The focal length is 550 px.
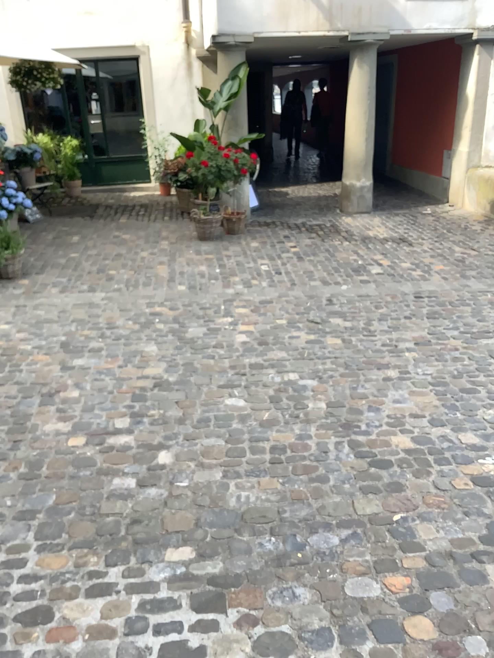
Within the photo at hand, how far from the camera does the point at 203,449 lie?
2570 mm

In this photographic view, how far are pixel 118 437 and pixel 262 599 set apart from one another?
1.14m

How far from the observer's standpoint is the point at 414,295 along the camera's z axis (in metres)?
4.64

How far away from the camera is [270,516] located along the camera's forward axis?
7.07ft

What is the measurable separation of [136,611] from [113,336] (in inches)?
89.5

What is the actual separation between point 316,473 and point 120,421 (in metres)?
1.02

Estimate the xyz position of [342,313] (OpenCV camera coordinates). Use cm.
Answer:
(74, -6, 424)

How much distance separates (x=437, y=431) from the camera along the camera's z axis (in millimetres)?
2715

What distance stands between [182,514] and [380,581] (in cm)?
77

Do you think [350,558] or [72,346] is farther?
[72,346]

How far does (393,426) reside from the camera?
275 cm

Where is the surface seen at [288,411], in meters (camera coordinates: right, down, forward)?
(0.22, 0.47, 2.90)

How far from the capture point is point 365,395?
3.05 metres

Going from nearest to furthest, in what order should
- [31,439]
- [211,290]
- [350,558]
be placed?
[350,558] → [31,439] → [211,290]

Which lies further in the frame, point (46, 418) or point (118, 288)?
point (118, 288)

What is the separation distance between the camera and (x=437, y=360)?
349cm

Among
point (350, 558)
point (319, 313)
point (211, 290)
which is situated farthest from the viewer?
point (211, 290)

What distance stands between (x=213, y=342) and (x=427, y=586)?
7.17 ft

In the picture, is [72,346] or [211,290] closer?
[72,346]

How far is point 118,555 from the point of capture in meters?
1.96

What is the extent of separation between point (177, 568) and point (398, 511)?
0.89 m

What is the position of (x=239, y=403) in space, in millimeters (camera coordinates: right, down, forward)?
(-36, 441, 2979)

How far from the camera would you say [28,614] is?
1708 millimetres
